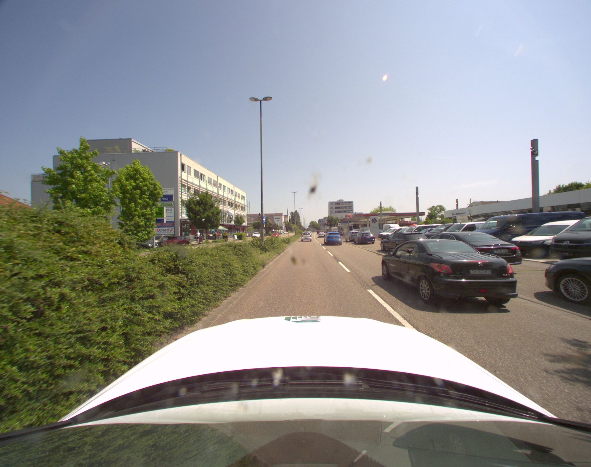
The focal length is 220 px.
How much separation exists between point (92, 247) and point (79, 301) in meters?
0.59

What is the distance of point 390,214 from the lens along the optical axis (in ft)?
197

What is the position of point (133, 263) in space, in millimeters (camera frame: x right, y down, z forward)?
(-1895, 351, 2529)

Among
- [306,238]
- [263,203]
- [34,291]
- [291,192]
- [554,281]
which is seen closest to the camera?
[34,291]

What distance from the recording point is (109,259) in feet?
7.98

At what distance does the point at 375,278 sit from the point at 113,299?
22.4 feet

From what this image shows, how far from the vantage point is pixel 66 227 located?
7.24ft

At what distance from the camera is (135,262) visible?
2575 mm

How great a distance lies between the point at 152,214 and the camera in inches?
749

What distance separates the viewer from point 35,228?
1.72m

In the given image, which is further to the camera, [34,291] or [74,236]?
[74,236]

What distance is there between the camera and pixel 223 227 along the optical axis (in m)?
46.1

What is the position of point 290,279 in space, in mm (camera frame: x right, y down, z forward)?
(-317, 1541, 7345)

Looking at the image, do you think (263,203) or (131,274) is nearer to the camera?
(131,274)

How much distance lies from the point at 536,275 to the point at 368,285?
3474mm

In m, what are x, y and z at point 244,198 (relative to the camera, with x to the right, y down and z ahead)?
(-17.53, -10.60, 70.28)

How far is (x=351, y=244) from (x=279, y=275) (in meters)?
21.2

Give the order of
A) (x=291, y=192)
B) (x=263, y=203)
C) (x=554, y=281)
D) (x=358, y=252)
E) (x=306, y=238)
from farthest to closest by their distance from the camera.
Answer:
(x=291, y=192) > (x=306, y=238) > (x=358, y=252) > (x=263, y=203) > (x=554, y=281)

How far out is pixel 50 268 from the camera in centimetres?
173

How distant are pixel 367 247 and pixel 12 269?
22.1 metres

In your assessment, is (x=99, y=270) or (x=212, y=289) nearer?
(x=99, y=270)

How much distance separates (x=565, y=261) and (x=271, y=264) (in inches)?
370

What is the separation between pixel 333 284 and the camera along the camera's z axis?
6.58 m
